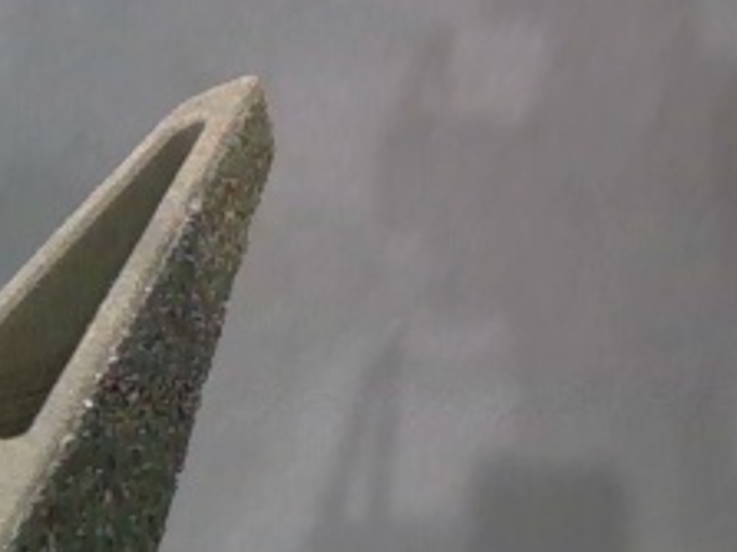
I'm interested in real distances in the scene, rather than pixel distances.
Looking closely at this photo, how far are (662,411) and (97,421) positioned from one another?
214 millimetres

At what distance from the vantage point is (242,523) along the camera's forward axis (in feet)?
0.941

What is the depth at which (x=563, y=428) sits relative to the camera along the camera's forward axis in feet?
0.917

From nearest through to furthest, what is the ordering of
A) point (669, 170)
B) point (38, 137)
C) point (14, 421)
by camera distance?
point (14, 421) → point (669, 170) → point (38, 137)

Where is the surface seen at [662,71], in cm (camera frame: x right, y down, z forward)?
(8.2, -5.7, 28.7)

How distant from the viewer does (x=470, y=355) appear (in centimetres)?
28.4

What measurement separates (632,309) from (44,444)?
0.218 m

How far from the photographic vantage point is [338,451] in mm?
286

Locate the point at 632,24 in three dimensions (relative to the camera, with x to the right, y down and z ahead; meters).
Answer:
(0.074, -0.070, 0.289)

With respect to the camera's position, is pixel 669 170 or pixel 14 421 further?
pixel 669 170

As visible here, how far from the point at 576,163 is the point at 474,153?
28 mm

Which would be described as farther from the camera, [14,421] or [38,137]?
[38,137]

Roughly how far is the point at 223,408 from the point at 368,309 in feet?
0.144

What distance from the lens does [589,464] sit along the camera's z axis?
27.8 cm

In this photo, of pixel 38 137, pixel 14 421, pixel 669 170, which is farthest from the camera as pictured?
pixel 38 137

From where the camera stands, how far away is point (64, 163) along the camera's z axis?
0.303 m

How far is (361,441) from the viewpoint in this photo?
28.5 centimetres

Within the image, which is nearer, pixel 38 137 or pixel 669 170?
pixel 669 170

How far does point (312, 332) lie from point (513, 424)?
0.058 metres

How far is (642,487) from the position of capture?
275 millimetres

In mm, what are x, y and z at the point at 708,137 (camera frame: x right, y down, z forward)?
(93, -38, 283)

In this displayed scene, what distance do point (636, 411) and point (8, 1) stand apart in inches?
7.98

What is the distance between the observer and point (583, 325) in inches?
11.09
